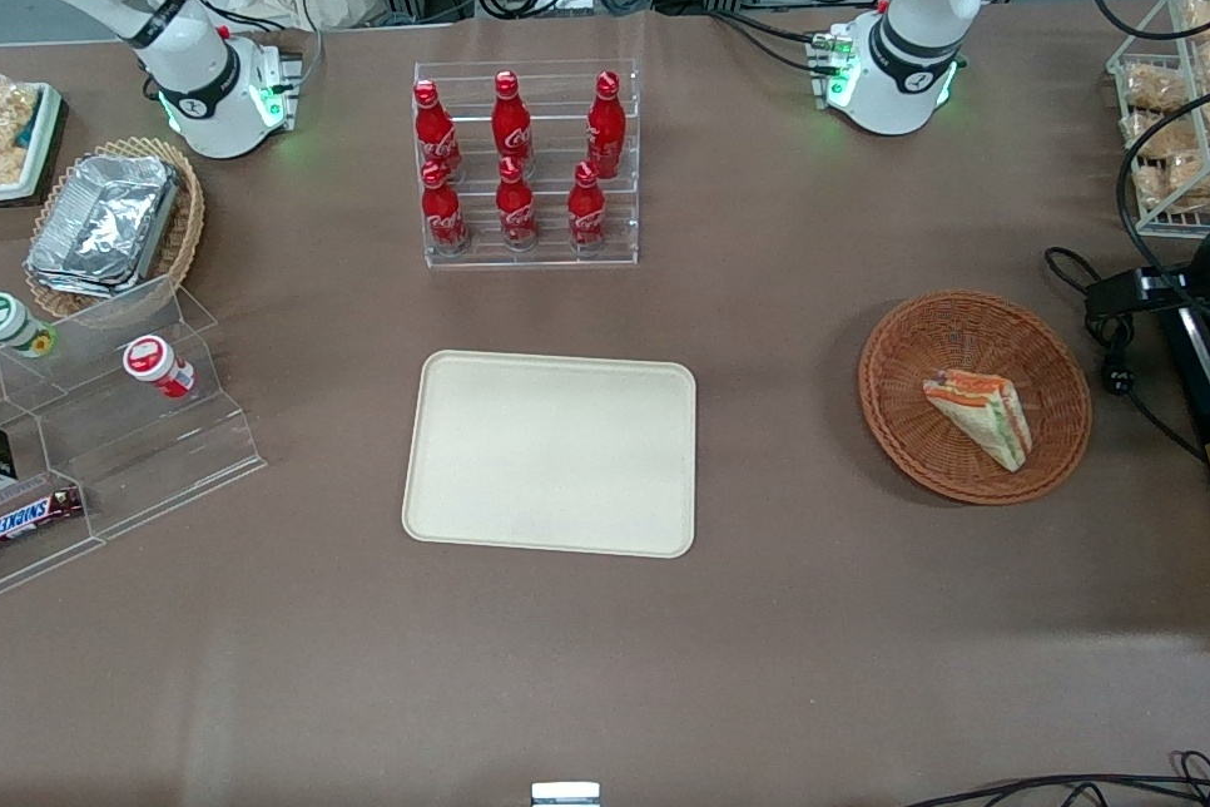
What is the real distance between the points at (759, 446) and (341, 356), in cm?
59.0
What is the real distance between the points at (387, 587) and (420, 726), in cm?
16.8
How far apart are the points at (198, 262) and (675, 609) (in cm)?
84.7
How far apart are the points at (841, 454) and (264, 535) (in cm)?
76.0
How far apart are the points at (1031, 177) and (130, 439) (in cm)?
134.8
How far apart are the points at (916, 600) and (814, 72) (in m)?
0.810
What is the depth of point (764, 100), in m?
1.287
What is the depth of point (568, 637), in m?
1.000
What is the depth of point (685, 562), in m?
1.027
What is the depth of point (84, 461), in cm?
110.9
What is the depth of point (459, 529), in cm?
105.3
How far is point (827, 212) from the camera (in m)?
1.209
